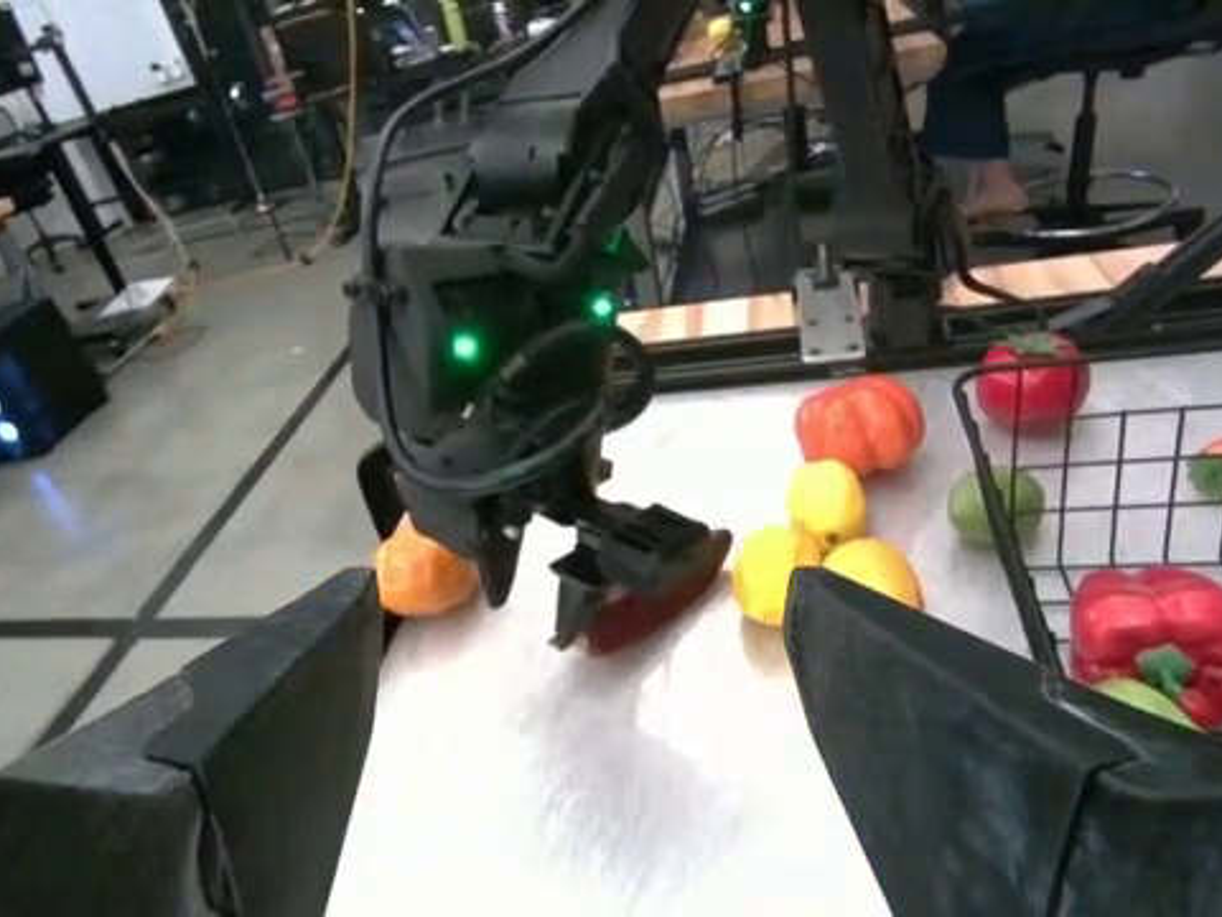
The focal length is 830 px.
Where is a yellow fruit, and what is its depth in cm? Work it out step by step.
Position in the image: (780, 548)
Endpoints: (743, 613), (794, 531)
Apparent span = sqrt((794 - 743)**2 + (613 - 531)**2) = 97 px
Real span ~ 5.8 cm
Distance from the camera = focal length * real span / apparent span = 830 * 5.8 / 97 = 49.6 cm
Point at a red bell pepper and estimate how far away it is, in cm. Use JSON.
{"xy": [1164, 627], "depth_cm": 35.8}
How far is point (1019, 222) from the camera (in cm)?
250.8
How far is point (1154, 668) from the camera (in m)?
0.36
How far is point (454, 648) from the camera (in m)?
0.56
